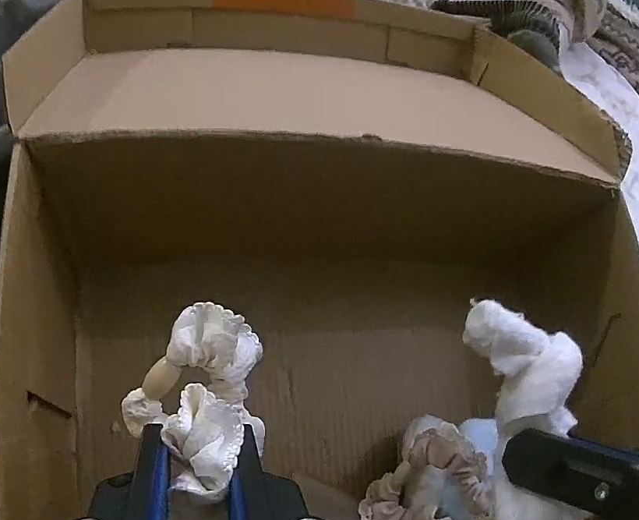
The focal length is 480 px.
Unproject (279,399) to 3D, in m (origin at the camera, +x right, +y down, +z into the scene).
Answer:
(-0.018, 0.068, 0.227)

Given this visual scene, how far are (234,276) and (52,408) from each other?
117 mm

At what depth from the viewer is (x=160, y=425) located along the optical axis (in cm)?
10.3

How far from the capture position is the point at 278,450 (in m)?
0.216

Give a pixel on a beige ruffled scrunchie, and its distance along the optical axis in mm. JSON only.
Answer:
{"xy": [423, 491], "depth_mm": 190}

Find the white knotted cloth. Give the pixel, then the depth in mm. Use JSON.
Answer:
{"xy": [524, 366], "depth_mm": 143}

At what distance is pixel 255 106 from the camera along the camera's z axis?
0.600ft

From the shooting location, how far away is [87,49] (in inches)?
10.42

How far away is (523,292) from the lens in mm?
297

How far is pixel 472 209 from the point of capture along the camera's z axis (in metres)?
0.228

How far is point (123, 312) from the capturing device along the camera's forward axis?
221 mm

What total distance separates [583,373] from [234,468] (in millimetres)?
228

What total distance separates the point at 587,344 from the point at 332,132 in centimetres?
18.9

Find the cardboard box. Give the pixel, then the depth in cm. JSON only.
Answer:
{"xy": [326, 217], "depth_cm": 22.0}

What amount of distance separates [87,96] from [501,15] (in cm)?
30.4

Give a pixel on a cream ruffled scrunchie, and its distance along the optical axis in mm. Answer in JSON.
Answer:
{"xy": [202, 396], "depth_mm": 109}

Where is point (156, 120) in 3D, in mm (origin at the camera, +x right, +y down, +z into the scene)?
(-54, -50, 155)

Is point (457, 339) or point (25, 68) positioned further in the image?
point (457, 339)

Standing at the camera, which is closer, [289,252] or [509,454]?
[509,454]

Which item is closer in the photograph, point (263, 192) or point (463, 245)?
point (263, 192)

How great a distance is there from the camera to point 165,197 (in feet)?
0.598
